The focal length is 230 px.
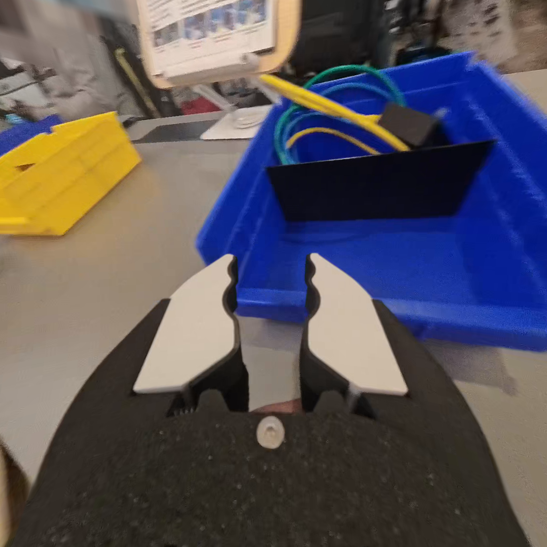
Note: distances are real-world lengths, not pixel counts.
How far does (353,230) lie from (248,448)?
0.821 feet

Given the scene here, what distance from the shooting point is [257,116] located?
54.5 cm

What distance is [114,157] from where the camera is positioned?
0.499 meters

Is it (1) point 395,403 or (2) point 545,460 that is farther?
(2) point 545,460

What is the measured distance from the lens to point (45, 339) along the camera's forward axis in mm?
273

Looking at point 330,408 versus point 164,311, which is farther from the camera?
point 164,311

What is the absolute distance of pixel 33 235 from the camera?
1.485ft

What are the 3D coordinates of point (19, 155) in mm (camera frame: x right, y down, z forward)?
(-552, -257, 499)

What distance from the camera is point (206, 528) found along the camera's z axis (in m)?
0.038

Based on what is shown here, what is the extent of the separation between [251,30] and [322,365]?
1.627ft

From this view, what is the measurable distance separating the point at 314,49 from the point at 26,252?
69.70 inches

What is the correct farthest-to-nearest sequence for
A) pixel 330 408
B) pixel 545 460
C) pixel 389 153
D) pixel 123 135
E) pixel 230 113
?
pixel 230 113
pixel 123 135
pixel 389 153
pixel 545 460
pixel 330 408

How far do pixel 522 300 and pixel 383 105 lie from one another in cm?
26.6

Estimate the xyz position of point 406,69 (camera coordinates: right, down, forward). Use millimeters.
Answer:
(150, -230, 259)

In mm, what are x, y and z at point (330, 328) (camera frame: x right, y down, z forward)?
(20, 19, 79)

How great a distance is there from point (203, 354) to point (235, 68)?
18.90 inches

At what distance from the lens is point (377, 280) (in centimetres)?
21.6

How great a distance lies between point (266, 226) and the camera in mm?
243

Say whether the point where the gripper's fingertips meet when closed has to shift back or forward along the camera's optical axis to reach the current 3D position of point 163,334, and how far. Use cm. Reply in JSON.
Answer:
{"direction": "back", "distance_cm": 6.7}

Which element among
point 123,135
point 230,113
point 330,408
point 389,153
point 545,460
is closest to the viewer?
point 330,408

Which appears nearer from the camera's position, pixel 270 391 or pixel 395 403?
pixel 395 403

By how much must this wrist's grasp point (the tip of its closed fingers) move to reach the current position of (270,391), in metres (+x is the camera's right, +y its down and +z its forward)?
(-0.002, 0.103, 0.038)

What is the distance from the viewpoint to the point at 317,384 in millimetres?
72

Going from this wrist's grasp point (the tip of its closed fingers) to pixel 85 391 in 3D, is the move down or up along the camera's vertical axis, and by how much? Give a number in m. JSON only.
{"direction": "down", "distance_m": 0.041}

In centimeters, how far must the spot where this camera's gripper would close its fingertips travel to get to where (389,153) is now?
15.0

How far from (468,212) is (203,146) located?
0.524 m

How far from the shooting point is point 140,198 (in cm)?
44.4
